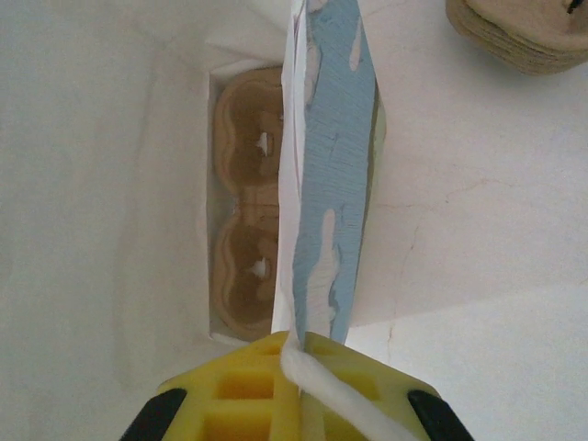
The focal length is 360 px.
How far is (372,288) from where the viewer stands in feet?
1.013

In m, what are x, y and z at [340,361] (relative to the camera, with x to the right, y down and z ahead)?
(0.010, 0.029, 0.074)

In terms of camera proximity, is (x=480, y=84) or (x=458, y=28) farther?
(x=480, y=84)

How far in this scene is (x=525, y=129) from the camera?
0.274 metres

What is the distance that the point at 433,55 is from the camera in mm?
291

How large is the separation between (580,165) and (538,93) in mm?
62

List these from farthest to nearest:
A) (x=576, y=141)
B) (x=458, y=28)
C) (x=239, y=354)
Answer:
(x=576, y=141), (x=458, y=28), (x=239, y=354)

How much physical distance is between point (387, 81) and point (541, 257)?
7.28 inches

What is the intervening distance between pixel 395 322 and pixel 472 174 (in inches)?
5.38

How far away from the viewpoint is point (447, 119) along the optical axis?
29.0 centimetres

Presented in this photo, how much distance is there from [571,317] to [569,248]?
5.2 centimetres

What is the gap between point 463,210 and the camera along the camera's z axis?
0.288 metres

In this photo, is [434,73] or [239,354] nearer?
[239,354]

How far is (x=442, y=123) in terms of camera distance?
0.954 feet

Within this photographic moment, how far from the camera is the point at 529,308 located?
27.6 centimetres

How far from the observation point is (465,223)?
28.8 centimetres

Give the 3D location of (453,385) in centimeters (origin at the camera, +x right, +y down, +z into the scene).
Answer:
(13.2, 13.5, 29.2)
